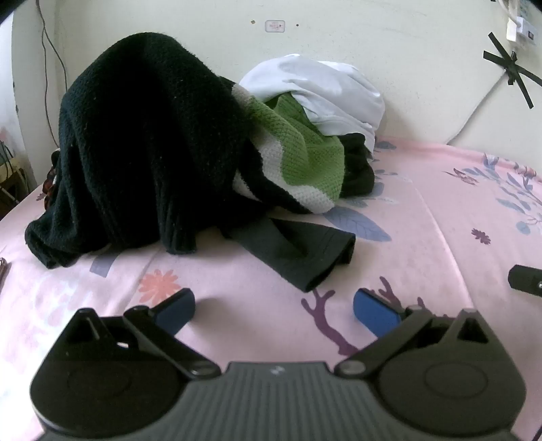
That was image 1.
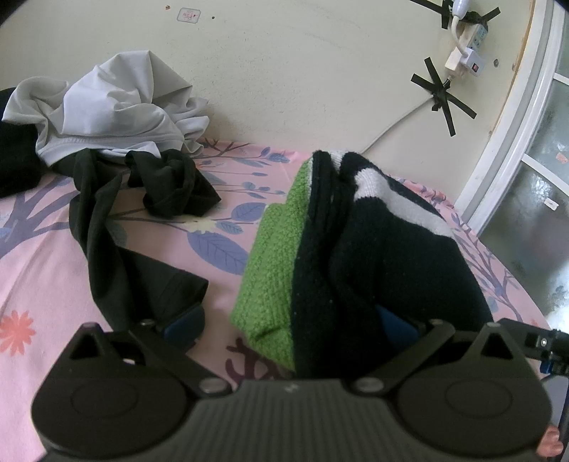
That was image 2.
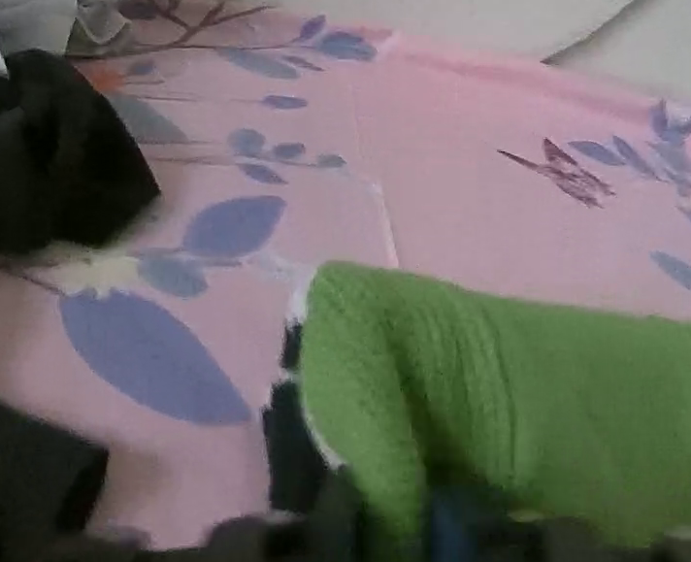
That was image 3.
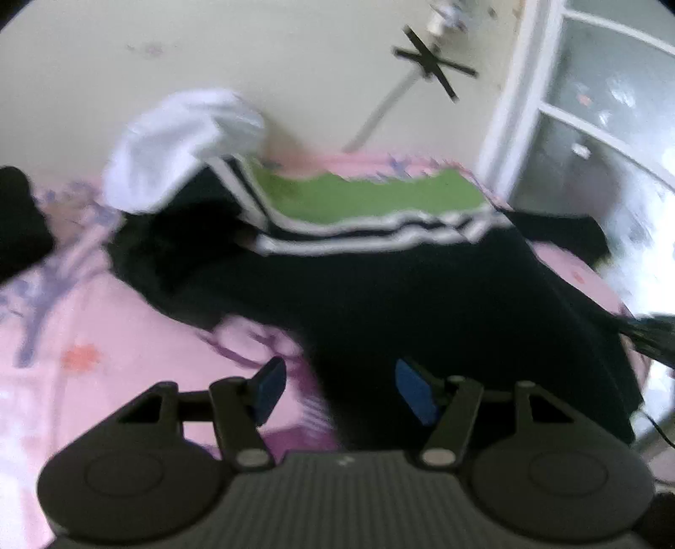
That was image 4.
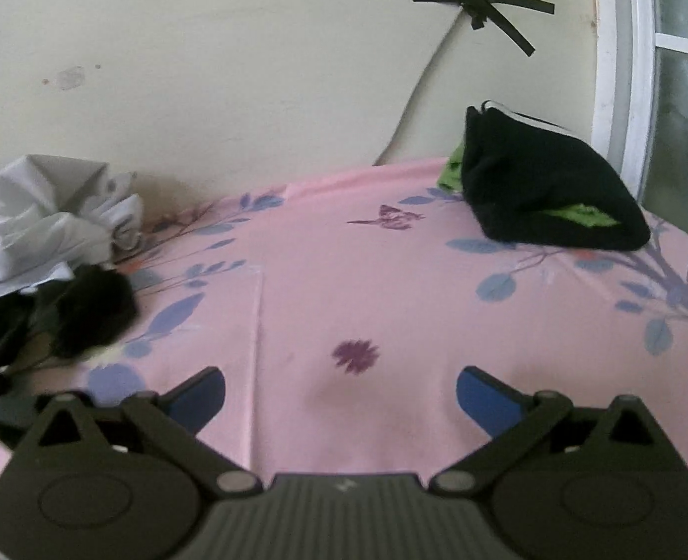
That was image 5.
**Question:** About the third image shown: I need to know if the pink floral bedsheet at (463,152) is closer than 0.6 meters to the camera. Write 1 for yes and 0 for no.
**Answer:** 1

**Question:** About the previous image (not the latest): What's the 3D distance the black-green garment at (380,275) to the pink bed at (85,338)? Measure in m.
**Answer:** Estimated: 0.25 meters.

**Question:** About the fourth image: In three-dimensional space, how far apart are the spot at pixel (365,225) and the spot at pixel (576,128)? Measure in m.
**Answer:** The distance is about 0.57 meters.

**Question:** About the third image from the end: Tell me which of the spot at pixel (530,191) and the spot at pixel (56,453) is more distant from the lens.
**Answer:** That's the spot at pixel (530,191).

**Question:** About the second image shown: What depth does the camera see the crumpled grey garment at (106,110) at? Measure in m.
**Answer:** 0.19 meters.

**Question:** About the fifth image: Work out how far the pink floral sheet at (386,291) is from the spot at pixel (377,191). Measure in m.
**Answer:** Close to 0.22 meters.

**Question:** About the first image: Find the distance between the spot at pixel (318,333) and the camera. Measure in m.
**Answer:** Approximately 0.12 meters.

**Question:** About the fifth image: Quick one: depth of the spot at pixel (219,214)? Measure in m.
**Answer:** I'd say 0.42 meters.

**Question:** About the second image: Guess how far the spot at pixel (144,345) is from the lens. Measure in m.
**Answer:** The depth is 0.07 meters.

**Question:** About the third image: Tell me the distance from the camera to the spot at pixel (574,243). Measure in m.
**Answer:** Its depth is about 0.35 meters.

